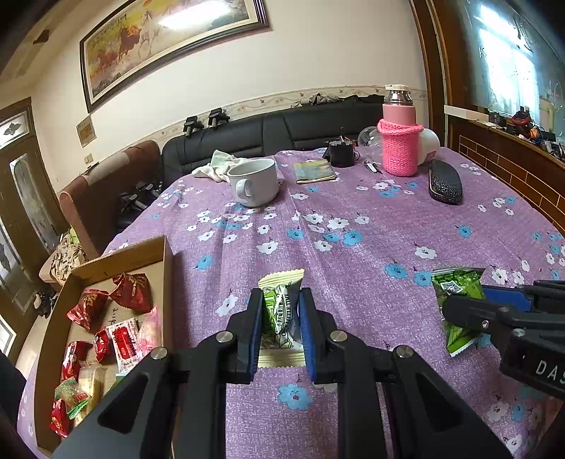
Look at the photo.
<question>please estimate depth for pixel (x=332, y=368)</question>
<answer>About 6.4 centimeters from the camera.</answer>
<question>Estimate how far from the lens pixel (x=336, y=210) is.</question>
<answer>Its depth is about 30.5 centimeters.</answer>
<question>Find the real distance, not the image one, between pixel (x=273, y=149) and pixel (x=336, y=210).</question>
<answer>Just about 115.7 centimeters.</answer>
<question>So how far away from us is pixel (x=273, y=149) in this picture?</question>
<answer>It's roughly 132.5 centimeters from the lens.</answer>
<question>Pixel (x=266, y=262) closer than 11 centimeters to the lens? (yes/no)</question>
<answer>No</answer>
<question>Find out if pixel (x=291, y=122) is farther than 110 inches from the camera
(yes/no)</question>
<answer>No</answer>
